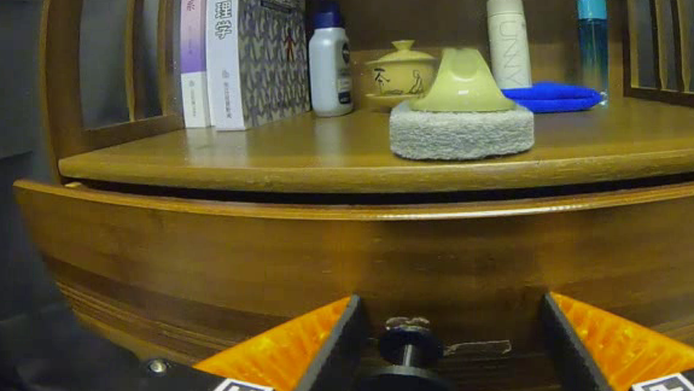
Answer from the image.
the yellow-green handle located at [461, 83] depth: 17.6 centimeters
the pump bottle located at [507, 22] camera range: 35.5 centimeters
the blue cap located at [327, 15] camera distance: 36.7 centimeters
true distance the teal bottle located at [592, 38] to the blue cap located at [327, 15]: 28.8 centimeters
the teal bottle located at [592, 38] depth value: 33.0 centimeters
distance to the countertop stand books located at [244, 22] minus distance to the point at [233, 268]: 14.5 centimeters
